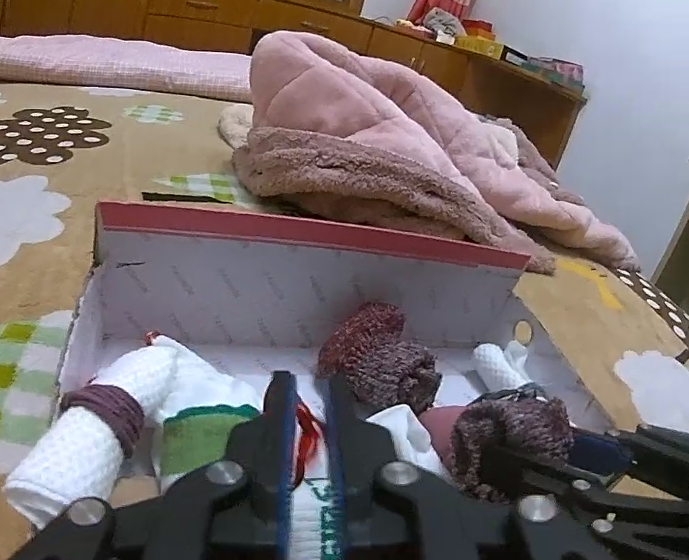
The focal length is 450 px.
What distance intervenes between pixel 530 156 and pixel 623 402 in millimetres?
661

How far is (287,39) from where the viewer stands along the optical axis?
438 mm

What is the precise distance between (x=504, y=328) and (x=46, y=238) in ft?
1.208

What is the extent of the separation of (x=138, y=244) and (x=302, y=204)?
0.857ft

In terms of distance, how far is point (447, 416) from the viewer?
22.3 cm

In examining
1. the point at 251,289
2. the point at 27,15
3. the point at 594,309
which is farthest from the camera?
the point at 27,15

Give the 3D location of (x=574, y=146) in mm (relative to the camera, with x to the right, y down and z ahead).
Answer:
(1079, -606, 1805)

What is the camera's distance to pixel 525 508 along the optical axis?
69 mm

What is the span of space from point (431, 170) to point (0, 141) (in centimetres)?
53.5

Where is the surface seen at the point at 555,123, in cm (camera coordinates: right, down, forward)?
(103.8, -74.5, 189.2)

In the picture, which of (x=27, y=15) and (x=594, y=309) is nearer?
(x=594, y=309)

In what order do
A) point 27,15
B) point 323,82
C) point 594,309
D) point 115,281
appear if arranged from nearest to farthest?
point 115,281
point 323,82
point 594,309
point 27,15

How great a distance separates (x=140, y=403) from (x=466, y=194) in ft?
1.196

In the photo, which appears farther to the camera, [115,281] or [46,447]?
[115,281]

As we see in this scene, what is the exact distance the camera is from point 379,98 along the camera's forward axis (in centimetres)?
42.9

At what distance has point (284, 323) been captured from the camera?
27.1cm

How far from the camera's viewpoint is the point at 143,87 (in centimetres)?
79.7

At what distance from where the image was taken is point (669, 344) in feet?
1.491

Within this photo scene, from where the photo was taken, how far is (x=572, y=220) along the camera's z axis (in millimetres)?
590

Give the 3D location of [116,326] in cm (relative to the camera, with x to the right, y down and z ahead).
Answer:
(-13.3, 2.8, 23.5)

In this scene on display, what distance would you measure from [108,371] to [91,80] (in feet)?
2.760

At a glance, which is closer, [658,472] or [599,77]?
[658,472]

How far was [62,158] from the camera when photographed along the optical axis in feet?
1.415
